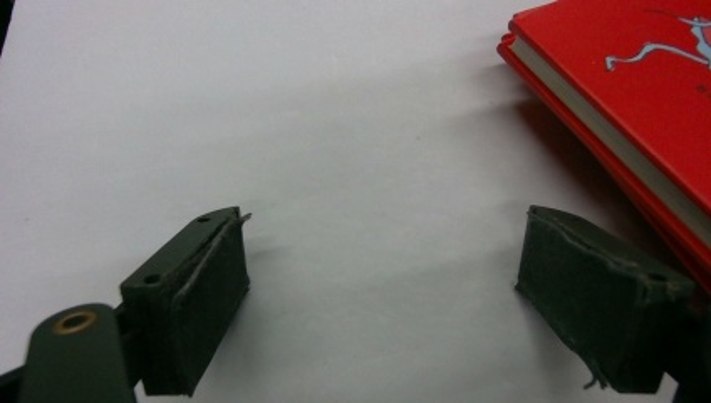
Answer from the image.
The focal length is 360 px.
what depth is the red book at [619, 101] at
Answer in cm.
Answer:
10.1 centimeters
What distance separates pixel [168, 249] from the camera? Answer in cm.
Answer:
7.1 centimeters
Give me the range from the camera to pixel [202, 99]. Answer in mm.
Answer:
132 millimeters
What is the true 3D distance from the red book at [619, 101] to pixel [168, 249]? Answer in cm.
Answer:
12.1 centimeters
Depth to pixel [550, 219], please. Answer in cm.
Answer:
8.2 centimeters
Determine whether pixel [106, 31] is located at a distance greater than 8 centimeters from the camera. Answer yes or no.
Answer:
Yes
